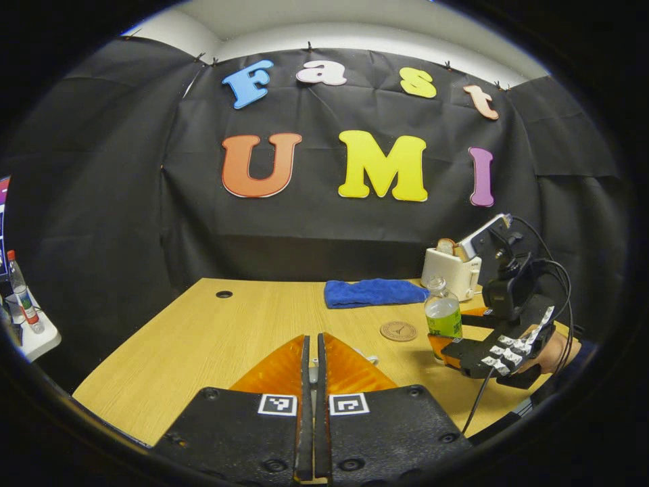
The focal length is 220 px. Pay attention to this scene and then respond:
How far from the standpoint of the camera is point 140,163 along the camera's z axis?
522 millimetres

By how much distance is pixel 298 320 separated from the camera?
1.548 ft

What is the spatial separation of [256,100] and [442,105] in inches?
33.06

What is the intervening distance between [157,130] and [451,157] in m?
1.217

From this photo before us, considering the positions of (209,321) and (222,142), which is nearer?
(209,321)

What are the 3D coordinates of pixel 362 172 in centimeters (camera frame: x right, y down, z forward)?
(13.8, -28.5, 71.7)

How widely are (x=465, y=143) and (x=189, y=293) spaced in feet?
4.095

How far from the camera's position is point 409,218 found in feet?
2.398

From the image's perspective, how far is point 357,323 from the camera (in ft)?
1.554

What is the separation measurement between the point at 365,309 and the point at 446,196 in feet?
1.885

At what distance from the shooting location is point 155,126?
532 mm

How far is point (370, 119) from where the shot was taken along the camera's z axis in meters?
0.695

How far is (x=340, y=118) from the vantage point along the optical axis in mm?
699

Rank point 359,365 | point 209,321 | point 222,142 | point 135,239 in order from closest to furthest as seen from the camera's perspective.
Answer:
point 359,365 → point 209,321 → point 135,239 → point 222,142

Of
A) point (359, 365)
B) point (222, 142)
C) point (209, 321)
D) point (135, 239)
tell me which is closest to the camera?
point (359, 365)

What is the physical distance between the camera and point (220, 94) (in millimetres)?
666

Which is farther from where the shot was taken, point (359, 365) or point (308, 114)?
point (308, 114)

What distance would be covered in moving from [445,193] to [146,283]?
1207 mm

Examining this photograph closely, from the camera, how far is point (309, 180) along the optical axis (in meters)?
0.720

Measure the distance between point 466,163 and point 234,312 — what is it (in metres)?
1.043

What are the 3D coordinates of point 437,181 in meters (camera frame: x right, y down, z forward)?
(0.442, -0.271, 0.717)

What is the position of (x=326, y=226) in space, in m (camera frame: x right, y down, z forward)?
(0.008, -0.066, 0.724)

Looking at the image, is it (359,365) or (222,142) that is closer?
(359,365)
